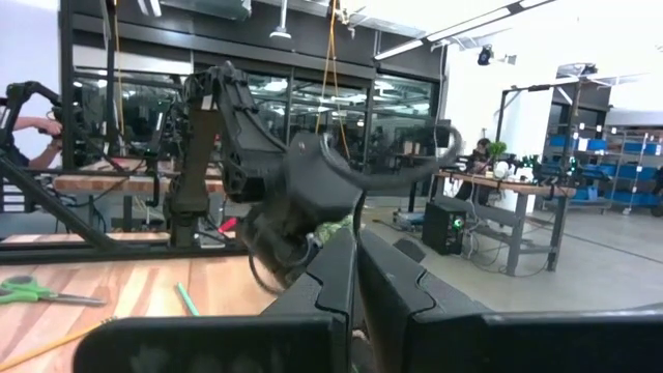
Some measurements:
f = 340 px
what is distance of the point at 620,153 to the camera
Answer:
5.40m.
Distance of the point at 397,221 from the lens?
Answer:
4.47m.
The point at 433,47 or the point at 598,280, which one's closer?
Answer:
The point at 598,280.
